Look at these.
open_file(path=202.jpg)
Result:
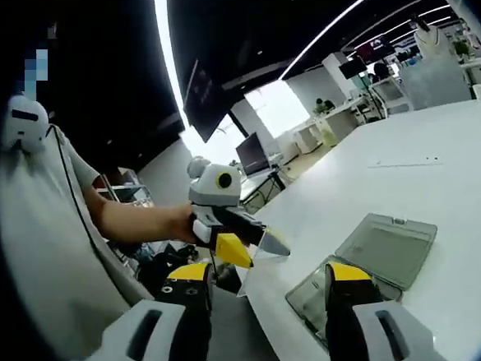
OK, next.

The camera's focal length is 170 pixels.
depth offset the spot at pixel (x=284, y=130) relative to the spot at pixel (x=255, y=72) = 94.6cm
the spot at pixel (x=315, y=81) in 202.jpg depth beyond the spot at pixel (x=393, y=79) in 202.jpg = 389.7cm
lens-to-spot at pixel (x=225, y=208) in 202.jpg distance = 26.3cm
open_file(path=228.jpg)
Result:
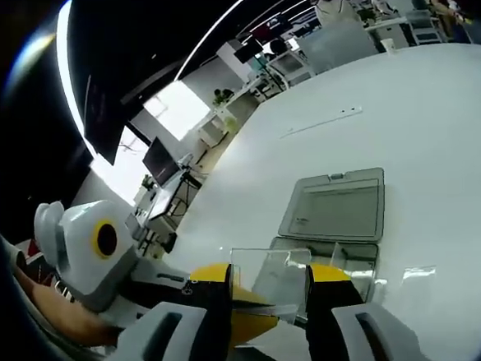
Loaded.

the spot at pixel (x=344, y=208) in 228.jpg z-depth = 22.8cm
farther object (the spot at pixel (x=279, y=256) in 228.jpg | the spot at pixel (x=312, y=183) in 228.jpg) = the spot at pixel (x=312, y=183) in 228.jpg
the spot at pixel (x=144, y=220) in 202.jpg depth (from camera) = 30.5cm
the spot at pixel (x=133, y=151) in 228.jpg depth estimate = 346.8cm
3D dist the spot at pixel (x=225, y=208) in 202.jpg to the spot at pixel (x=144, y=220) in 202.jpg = 18.0cm
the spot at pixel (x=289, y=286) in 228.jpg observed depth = 9.2cm
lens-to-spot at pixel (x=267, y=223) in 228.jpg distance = 36.5cm
